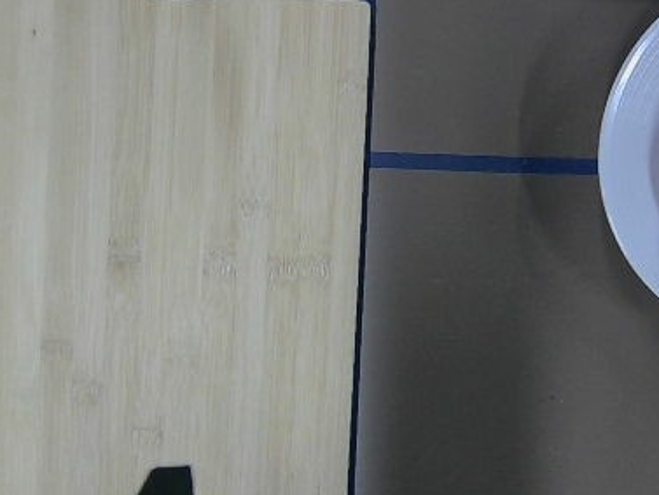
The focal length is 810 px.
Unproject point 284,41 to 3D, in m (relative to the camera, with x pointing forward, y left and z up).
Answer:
(0.475, 0.027, 0.122)

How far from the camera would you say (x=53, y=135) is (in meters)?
0.486

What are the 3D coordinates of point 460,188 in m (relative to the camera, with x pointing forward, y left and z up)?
(0.497, -0.081, 0.037)

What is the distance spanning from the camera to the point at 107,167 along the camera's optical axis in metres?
0.487

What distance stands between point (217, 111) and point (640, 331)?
11.67 inches

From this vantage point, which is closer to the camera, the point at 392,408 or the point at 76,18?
the point at 76,18

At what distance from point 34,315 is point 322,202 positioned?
0.610 feet

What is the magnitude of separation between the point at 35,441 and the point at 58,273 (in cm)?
10.5

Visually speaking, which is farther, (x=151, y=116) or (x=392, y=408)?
(x=392, y=408)

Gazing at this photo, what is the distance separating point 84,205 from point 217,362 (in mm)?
123

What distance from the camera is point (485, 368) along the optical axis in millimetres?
510

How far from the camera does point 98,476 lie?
0.514 metres

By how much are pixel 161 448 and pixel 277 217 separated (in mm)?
159

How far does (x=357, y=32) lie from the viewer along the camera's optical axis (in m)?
0.475

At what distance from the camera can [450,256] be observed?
50.2 cm

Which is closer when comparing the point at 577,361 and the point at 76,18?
the point at 76,18

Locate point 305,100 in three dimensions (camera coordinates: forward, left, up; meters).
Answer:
(0.479, 0.015, 0.087)

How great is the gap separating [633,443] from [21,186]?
409 millimetres

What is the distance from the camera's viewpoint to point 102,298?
0.497 m

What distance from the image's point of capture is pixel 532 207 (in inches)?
19.63

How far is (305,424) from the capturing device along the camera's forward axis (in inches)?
19.95
